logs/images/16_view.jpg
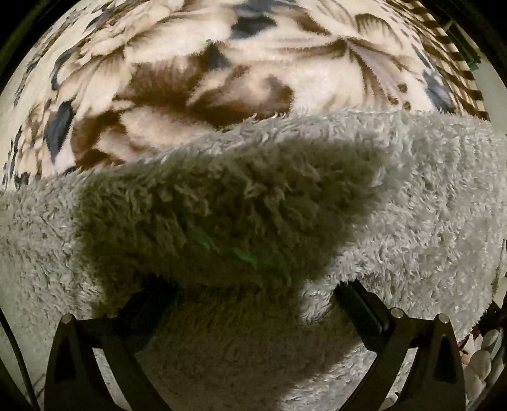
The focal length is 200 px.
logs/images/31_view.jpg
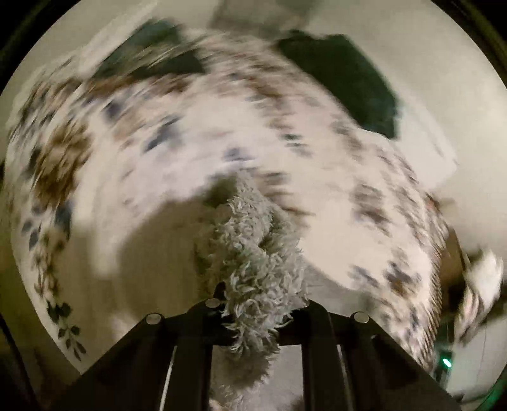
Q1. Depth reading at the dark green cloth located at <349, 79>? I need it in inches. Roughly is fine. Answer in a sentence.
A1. From where the picture was taken, the dark green cloth located at <349, 79> is about 33 inches away.

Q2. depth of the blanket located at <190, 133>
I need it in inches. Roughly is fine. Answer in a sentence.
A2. Judging by eye, the blanket located at <190, 133> is 14 inches from the camera.

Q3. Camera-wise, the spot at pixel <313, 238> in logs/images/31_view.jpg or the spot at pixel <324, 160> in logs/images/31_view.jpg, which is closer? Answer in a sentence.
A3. Looking at the spot at pixel <313, 238> in logs/images/31_view.jpg and the spot at pixel <324, 160> in logs/images/31_view.jpg, what sits nearer the lens is the spot at pixel <313, 238> in logs/images/31_view.jpg.

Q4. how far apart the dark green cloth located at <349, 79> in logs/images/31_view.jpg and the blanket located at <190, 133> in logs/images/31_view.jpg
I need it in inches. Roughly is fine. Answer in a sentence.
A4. In the real scene, the dark green cloth located at <349, 79> in logs/images/31_view.jpg and the blanket located at <190, 133> in logs/images/31_view.jpg are separated by 42 inches, point to point.

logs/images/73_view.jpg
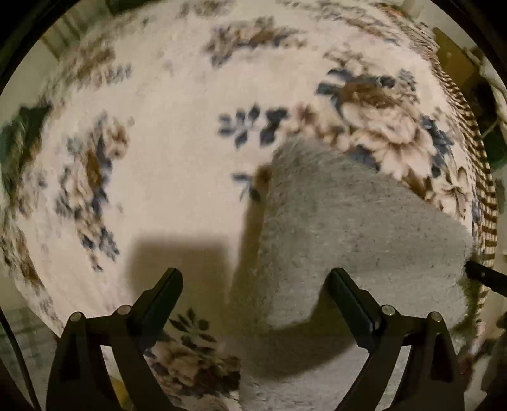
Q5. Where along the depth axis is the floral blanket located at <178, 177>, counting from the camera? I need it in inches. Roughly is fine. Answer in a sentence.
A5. The z-distance from the camera to the floral blanket located at <178, 177> is 8 inches.

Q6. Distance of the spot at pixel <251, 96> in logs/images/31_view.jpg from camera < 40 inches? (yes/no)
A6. Yes.

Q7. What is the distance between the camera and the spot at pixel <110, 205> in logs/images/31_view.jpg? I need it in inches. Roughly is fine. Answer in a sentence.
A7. Measured from the camera, the spot at pixel <110, 205> in logs/images/31_view.jpg is 9 inches away.

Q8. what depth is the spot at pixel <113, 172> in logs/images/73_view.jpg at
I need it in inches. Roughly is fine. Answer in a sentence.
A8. Along the camera's viewing axis, the spot at pixel <113, 172> in logs/images/73_view.jpg is 8 inches out.

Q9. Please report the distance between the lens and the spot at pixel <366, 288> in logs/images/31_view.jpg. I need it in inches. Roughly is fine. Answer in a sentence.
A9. The distance from the camera to the spot at pixel <366, 288> in logs/images/31_view.jpg is 15 inches.

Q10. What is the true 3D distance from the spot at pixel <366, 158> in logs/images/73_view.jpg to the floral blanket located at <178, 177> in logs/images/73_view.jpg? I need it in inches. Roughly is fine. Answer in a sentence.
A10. A string stretched from the spot at pixel <366, 158> in logs/images/73_view.jpg to the floral blanket located at <178, 177> in logs/images/73_view.jpg would measure 9 inches.

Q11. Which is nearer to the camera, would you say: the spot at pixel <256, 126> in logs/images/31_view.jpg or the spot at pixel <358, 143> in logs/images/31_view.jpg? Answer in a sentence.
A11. The spot at pixel <256, 126> in logs/images/31_view.jpg and the spot at pixel <358, 143> in logs/images/31_view.jpg differ in depth, and the closer of them is the spot at pixel <256, 126> in logs/images/31_view.jpg.

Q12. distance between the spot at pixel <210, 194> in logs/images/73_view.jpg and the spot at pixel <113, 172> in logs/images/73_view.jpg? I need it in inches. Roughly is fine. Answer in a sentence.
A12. Measured point to point, the spot at pixel <210, 194> in logs/images/73_view.jpg and the spot at pixel <113, 172> in logs/images/73_view.jpg are 6 inches apart.

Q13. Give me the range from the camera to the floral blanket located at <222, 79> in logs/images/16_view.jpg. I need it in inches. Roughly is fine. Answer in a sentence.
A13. The floral blanket located at <222, 79> in logs/images/16_view.jpg lies at roughly 3 inches from the camera.

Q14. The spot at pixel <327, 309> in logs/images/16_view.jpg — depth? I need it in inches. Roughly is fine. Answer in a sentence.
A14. The spot at pixel <327, 309> in logs/images/16_view.jpg appears at a camera distance of 4 inches.

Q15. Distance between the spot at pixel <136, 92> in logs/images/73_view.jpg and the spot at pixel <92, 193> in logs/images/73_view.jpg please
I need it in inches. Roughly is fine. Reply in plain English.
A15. Straight-line distance, the spot at pixel <136, 92> in logs/images/73_view.jpg to the spot at pixel <92, 193> in logs/images/73_view.jpg: 7 inches.

